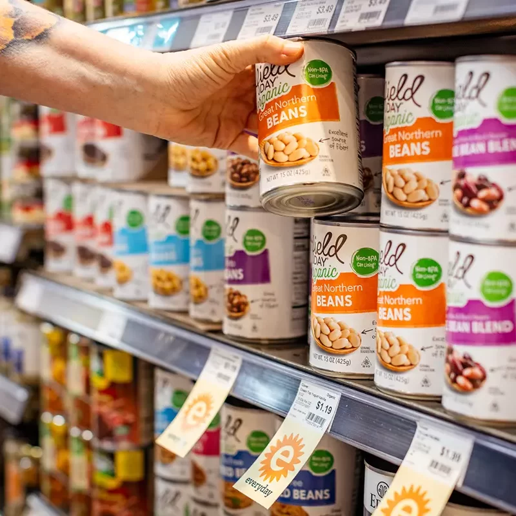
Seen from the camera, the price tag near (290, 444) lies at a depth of 83.6 centimetres.
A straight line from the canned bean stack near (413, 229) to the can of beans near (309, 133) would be 9.3 centimetres long.
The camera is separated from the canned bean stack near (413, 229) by 78.0 centimetres.
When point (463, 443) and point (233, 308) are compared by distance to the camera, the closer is point (463, 443).
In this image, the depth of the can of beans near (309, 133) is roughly 78.3 centimetres.
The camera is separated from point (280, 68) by 80.2 centimetres.
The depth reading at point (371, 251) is 83.6 centimetres.
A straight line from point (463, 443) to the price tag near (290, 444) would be 15.2 centimetres long.
